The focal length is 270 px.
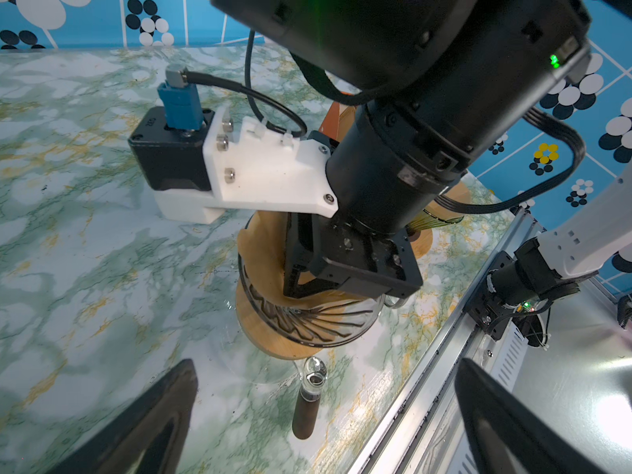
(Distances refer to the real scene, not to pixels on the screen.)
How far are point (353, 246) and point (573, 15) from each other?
0.348 feet

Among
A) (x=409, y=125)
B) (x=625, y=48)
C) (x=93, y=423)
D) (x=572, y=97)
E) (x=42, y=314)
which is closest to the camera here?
(x=409, y=125)

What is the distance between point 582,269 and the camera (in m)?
0.357

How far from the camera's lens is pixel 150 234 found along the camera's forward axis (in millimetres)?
347

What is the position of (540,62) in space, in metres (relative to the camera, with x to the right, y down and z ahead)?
(0.072, -0.052, 0.079)

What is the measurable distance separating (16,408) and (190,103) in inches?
11.93

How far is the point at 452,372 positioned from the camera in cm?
39.5

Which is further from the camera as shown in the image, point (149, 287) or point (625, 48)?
point (625, 48)

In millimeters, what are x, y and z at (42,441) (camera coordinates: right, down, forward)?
(-227, 158, 241)

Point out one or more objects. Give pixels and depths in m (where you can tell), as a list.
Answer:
- brown paper coffee filter [259,246]: 0.174 m
- ribbed glass cone [319,322]

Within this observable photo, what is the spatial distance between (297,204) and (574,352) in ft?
2.116

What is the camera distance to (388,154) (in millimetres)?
111

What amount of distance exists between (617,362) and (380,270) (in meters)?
0.708

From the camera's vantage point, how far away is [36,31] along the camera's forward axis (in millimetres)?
432

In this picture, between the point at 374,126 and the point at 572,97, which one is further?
the point at 572,97

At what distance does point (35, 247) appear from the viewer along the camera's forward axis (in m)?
0.301

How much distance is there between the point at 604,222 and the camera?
319 mm

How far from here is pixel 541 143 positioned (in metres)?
0.603
